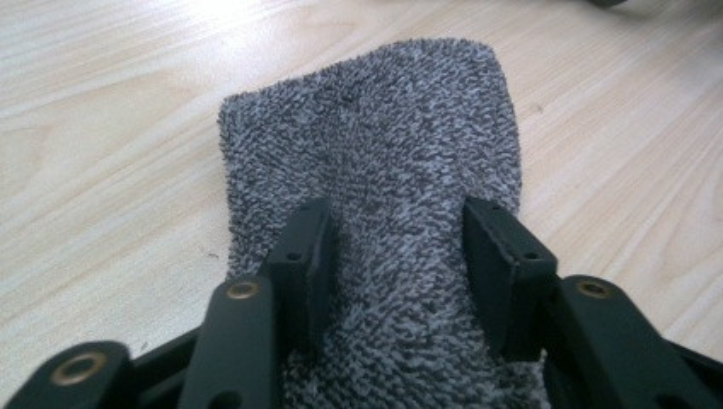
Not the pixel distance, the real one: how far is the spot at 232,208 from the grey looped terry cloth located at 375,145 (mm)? 45 mm
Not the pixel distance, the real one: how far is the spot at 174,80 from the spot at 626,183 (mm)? 193 mm
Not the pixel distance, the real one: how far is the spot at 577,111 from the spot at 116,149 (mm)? 194 mm
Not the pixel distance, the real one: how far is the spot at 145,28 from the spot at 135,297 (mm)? 123 mm
